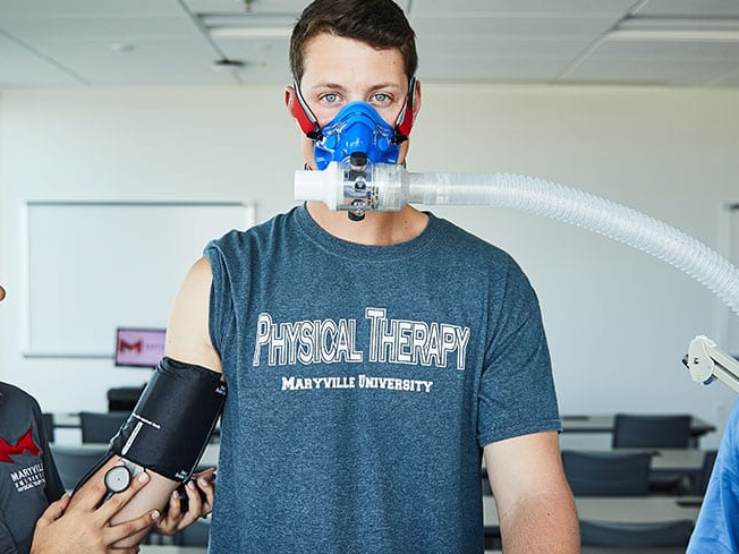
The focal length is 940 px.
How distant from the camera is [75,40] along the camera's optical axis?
5.89 m

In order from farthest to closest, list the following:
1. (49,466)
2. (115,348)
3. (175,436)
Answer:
(115,348) > (49,466) > (175,436)

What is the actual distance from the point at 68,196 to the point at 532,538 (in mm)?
6943

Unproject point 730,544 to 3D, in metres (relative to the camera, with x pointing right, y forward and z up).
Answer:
(0.61, 1.58, -0.45)

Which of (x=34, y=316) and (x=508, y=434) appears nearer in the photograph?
(x=508, y=434)

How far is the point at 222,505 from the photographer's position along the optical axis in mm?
1244

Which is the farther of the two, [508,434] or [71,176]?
[71,176]

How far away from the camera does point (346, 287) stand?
1.26 m

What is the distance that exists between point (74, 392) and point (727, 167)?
5536 millimetres

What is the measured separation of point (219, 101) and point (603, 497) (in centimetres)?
462

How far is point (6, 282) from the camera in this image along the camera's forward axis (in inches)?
298

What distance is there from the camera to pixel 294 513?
3.93ft

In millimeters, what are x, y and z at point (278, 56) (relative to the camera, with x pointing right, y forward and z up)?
(-611, 6352, 1473)

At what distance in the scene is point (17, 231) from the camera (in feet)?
24.8

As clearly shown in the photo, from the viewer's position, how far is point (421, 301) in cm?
126

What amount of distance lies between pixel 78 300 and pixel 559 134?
4063mm

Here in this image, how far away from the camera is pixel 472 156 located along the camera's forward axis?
7565mm

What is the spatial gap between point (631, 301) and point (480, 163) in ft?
5.43

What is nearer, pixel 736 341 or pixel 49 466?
pixel 49 466

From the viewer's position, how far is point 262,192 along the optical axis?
754 centimetres

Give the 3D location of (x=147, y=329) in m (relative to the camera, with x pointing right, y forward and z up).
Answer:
(-1.67, 7.09, -0.40)

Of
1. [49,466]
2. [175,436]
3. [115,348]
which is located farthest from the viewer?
[115,348]

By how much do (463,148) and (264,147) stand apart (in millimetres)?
1575
